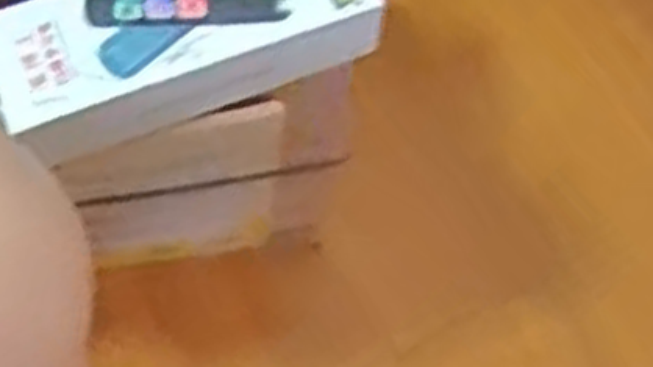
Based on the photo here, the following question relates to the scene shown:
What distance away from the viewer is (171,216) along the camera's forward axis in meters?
0.657

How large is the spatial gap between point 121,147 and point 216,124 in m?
0.046

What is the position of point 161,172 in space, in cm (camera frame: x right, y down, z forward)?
(-8.3, -0.5, 59.3)

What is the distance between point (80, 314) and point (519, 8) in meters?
0.606

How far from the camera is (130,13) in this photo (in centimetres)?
52.6

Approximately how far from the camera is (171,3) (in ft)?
1.726

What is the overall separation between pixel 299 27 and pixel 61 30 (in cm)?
10.6

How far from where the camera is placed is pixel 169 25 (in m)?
0.522

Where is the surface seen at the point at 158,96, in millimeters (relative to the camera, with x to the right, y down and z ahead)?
(-75, -39, 524)

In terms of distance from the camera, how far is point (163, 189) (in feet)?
2.012

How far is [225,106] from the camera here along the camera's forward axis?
1.808 feet

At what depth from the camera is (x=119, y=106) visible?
1.702 feet

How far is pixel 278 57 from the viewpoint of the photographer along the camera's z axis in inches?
20.99

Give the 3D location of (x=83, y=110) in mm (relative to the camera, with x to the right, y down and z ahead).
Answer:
(-106, -32, 512)

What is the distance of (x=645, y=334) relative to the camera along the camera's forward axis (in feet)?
2.640
